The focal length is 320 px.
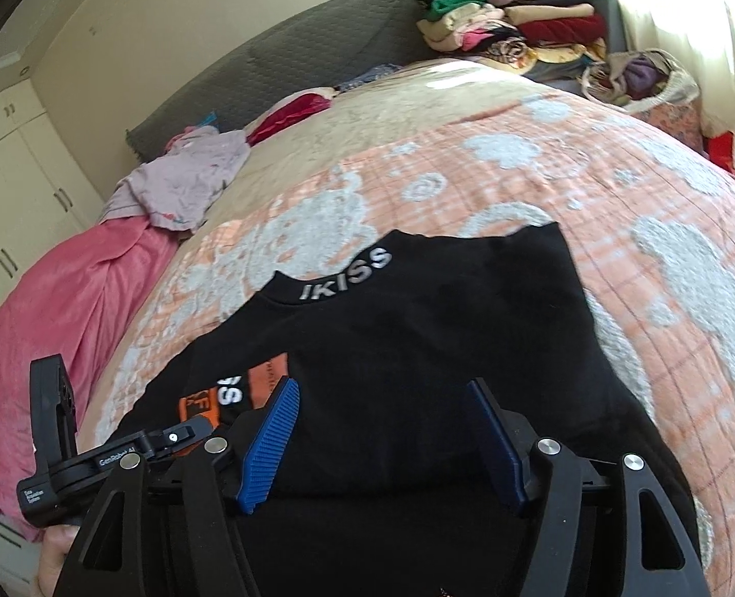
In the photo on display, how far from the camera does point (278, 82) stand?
1.511m

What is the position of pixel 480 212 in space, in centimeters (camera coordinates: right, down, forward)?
(11.3, -8.7, 29.4)

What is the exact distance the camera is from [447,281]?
0.234 metres

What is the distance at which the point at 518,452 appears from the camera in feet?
0.224

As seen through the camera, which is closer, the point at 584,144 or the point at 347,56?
the point at 584,144

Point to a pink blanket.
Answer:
(65, 315)

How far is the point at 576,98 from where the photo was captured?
42.0cm

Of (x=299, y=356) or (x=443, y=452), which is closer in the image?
(x=443, y=452)

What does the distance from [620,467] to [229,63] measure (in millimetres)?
2241

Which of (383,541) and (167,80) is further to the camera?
(167,80)

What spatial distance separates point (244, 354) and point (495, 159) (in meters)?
0.373

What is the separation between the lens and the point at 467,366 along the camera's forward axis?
185 millimetres

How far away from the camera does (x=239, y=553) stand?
42 mm

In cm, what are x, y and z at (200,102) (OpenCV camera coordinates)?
(-109.1, -126.2, 152.9)

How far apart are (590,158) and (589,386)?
0.999 ft

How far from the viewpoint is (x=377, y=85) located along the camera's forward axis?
3.823 feet

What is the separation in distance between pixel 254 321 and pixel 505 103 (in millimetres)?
590

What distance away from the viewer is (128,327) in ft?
1.870
